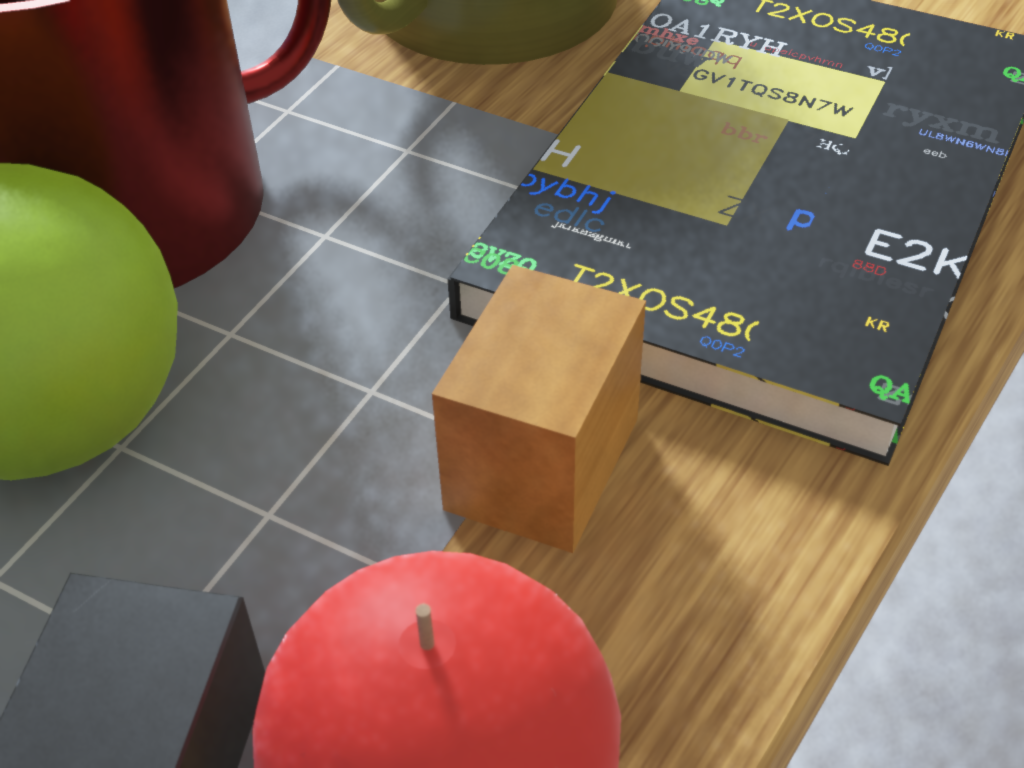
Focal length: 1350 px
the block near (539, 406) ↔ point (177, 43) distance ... 5.3 in
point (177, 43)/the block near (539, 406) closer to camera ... the block near (539, 406)
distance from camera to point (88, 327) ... 11.6 in
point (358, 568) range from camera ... 12.3 in
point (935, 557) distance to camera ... 45.4 in
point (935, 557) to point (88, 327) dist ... 38.7 in
